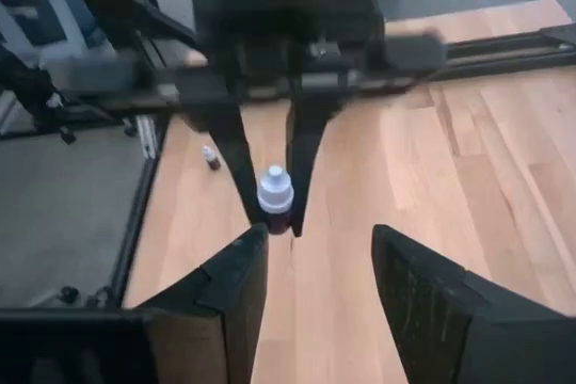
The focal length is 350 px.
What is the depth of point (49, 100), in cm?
66.7
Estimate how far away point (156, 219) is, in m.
0.54
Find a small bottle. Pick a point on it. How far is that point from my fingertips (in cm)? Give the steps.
Where the fingertips would meet: pixel (318, 250), depth ~ 10.9 cm
Small bottle: pixel (275, 188), depth ~ 16.2 cm
Ahead = object depth - fingertip depth = 16.2 - 10.9 = 5.3 cm
Right of the fingertips ~ -1.5 cm
Down from the fingertips ~ -2.0 cm
Distance = sqrt(ahead**2 + right**2 + down**2) = sqrt(5.3**2 + (-1.5)**2 + (-2.0)**2) = 5.9 cm
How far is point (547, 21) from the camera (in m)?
0.63
